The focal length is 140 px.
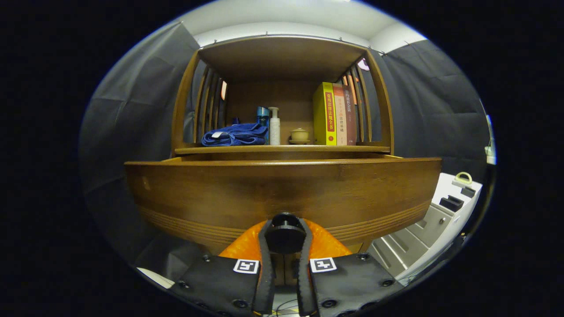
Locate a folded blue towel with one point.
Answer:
(233, 134)

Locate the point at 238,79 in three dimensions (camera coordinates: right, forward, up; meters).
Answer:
(-0.228, 0.555, 0.474)

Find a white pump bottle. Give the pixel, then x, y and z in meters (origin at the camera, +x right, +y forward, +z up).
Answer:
(274, 127), at (-0.046, 0.586, 0.180)

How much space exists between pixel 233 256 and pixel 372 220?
17.2 centimetres

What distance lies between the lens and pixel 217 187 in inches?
5.52

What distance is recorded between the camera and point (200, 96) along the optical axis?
37.6cm

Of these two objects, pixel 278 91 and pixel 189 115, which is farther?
pixel 189 115

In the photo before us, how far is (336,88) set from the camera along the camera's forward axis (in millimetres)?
450

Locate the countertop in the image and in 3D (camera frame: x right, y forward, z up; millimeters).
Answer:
(282, 149), at (-7, 295, 34)

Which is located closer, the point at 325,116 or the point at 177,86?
the point at 325,116

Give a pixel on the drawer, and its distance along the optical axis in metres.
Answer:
(282, 193), 0.143 metres

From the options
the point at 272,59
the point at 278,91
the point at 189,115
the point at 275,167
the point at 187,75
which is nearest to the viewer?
the point at 275,167

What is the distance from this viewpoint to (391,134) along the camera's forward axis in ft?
0.928

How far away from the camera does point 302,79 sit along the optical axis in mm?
600

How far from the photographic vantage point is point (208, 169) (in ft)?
0.447

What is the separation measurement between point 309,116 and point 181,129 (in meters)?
0.540

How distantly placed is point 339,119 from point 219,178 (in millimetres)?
469

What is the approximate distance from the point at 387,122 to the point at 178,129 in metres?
0.541

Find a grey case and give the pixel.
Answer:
(436, 215)

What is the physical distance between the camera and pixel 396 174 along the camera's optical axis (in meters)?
0.142

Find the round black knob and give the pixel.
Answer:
[285, 237]

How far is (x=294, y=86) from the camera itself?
619 mm

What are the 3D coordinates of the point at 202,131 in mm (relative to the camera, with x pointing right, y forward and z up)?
(-291, 436, 131)
